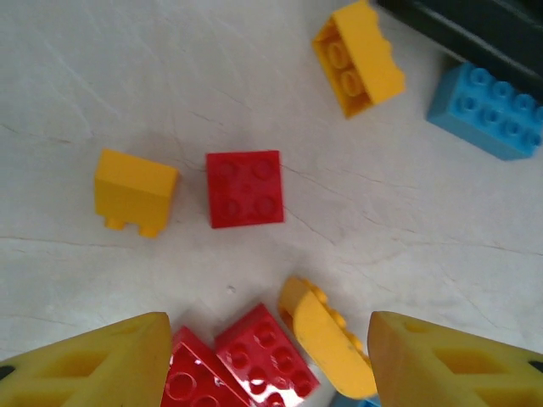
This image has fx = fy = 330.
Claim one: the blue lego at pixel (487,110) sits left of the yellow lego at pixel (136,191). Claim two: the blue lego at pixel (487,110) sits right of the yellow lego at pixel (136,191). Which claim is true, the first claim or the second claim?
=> The second claim.
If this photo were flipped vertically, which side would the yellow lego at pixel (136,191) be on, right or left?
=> Left.
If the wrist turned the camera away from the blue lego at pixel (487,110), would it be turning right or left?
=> Left.
